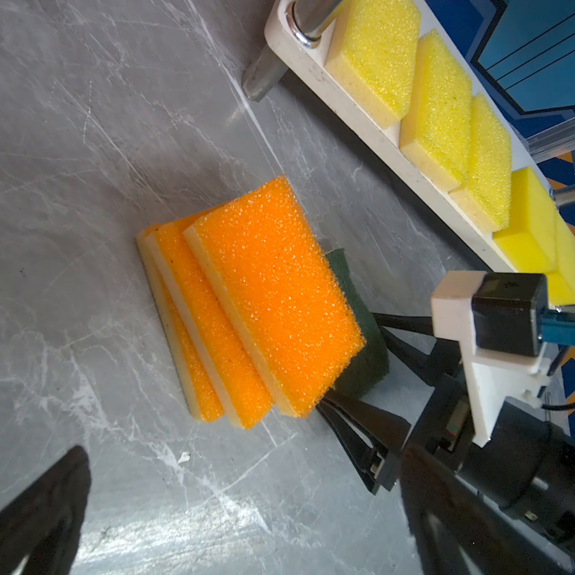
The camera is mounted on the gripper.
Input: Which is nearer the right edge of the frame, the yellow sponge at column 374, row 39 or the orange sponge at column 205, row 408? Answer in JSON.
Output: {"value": "the yellow sponge"}
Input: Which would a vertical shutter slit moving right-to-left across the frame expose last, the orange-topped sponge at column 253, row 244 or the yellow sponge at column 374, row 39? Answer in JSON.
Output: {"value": "the orange-topped sponge"}
